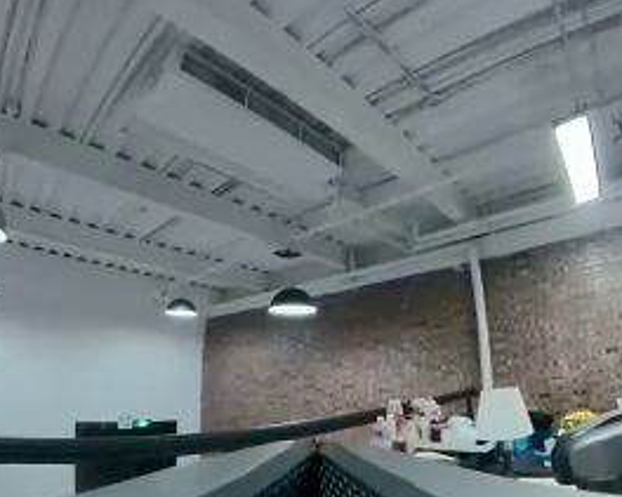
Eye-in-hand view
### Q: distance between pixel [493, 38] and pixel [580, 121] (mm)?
724 mm

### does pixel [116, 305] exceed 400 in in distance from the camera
No

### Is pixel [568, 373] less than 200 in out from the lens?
Yes

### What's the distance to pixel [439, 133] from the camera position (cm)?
273.7 cm

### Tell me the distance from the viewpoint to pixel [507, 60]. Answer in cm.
198.4 cm

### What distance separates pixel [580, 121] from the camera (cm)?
161.7 cm

